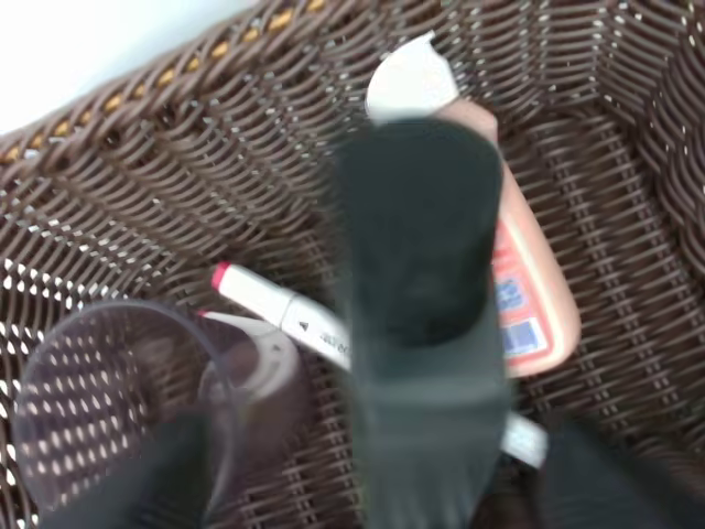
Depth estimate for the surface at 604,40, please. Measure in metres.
approximately 0.238 metres
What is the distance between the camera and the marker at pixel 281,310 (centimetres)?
approximately 27.4 centimetres
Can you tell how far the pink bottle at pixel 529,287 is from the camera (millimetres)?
approximately 222 millimetres
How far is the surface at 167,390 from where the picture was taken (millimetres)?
approximately 294 millimetres
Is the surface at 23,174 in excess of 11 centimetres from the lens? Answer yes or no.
yes
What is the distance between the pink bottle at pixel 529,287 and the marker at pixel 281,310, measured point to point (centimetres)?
approximately 10.3 centimetres
